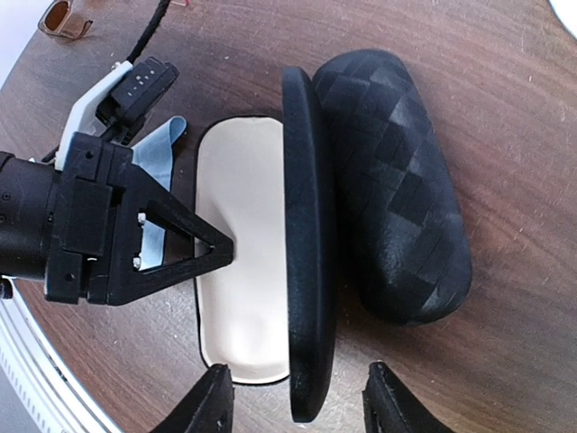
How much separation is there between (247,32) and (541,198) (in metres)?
0.252

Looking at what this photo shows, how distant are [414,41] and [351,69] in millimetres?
81

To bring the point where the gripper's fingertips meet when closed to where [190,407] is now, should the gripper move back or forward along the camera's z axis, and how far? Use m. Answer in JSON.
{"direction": "back", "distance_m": 0.028}

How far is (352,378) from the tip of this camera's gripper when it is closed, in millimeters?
86

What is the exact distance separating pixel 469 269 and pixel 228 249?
13.2 centimetres

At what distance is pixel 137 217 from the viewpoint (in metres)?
0.131

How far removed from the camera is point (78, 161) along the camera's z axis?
111 mm

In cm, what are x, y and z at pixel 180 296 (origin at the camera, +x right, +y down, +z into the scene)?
(-7.6, 5.5, 19.4)

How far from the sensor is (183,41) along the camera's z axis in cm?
23.9

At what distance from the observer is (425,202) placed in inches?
5.17

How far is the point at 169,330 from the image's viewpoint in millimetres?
191

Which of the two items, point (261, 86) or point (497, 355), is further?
point (261, 86)

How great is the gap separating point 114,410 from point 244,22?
35.1 cm

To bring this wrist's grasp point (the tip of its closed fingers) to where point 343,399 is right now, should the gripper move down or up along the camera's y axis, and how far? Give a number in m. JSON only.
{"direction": "down", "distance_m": 0.055}

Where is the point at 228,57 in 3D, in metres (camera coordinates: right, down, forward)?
(-0.052, -0.127, 0.221)

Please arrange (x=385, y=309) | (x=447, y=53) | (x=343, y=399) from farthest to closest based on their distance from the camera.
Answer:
(x=447, y=53), (x=343, y=399), (x=385, y=309)

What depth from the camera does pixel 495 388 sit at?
13.7 cm

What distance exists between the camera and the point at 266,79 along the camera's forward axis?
0.208m

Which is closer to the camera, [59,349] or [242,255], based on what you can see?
[242,255]

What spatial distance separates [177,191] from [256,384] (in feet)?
0.466

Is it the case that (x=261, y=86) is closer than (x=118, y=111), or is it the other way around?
(x=118, y=111)

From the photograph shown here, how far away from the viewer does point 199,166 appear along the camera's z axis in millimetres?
198

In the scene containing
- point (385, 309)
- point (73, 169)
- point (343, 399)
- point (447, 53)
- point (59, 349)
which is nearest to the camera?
point (73, 169)

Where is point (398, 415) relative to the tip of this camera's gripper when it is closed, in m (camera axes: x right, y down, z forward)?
(0.024, -0.006, -0.032)

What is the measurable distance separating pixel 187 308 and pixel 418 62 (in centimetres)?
23.2

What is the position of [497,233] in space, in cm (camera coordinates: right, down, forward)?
(12.2, 1.1, 15.4)

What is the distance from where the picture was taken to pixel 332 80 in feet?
0.514
